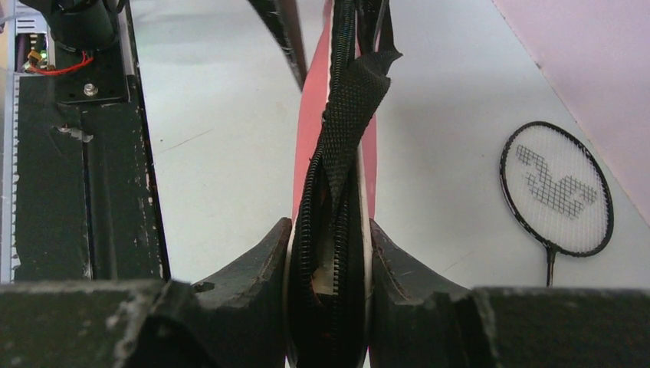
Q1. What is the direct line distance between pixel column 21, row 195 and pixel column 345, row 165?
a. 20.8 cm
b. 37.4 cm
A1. b

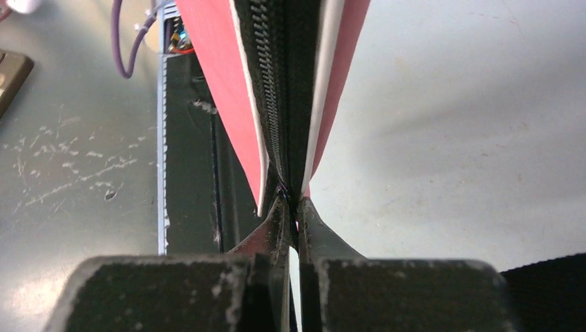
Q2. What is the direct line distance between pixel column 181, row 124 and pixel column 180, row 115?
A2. 1.2 cm

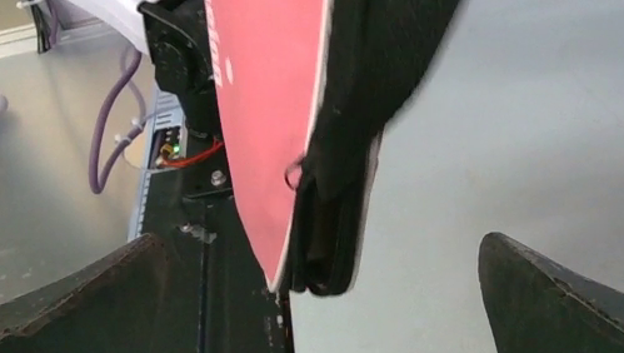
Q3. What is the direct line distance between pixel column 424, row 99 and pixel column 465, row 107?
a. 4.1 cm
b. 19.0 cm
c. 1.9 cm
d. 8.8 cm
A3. a

